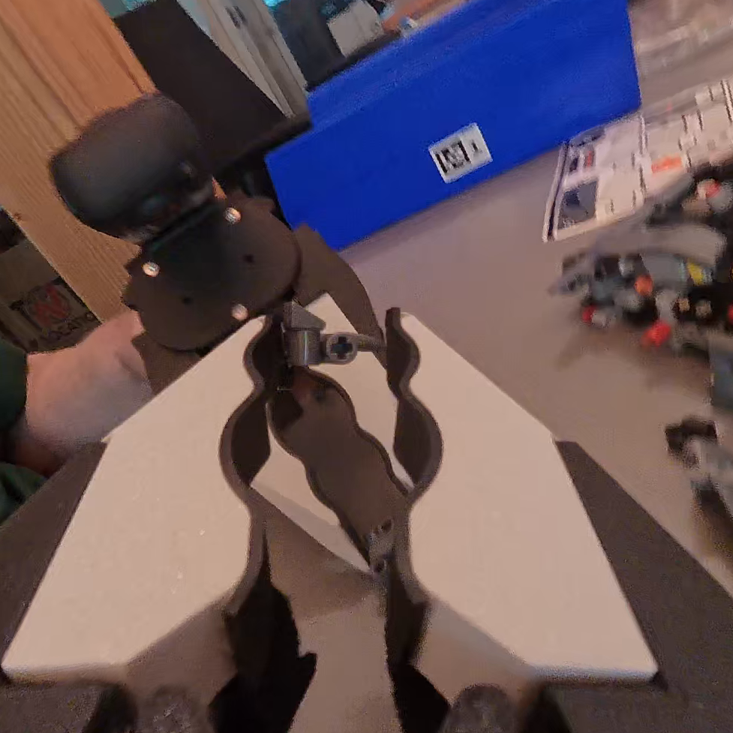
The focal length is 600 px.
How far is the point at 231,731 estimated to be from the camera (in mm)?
205

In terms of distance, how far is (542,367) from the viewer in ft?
0.95

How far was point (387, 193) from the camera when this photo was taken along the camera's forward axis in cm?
50.9

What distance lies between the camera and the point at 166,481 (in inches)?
3.30

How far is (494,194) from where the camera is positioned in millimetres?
475

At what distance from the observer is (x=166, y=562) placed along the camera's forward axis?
0.236 feet

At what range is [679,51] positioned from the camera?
0.49 meters

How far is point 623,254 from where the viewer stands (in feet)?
0.85

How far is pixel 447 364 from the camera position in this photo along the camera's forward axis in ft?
0.37
